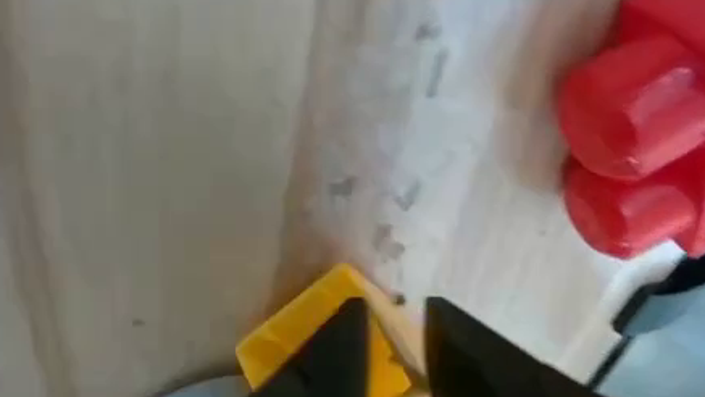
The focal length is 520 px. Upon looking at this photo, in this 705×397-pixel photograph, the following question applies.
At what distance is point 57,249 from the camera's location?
3.46 inches

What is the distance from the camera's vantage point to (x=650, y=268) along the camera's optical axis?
22.2 centimetres

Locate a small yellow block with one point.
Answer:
[305,338]

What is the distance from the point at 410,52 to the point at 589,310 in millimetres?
173

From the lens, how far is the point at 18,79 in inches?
2.72

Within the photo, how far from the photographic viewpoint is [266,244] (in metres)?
0.110

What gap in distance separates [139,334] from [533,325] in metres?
0.153

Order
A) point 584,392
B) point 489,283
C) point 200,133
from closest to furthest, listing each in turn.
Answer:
point 584,392 → point 200,133 → point 489,283

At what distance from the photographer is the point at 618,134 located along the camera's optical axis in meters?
0.103

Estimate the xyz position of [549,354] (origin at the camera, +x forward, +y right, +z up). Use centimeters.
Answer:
(23.7, 9.0, -7.1)

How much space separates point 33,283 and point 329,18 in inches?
2.70

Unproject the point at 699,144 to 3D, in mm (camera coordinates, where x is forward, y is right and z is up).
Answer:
(106, 70, 11)

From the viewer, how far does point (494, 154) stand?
125 millimetres

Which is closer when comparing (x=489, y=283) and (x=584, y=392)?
(x=584, y=392)

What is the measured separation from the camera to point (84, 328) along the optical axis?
10.2 cm

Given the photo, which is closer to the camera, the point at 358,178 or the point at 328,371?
the point at 328,371

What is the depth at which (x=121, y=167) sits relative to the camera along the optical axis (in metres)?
0.084

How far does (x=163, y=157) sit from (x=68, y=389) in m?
0.063
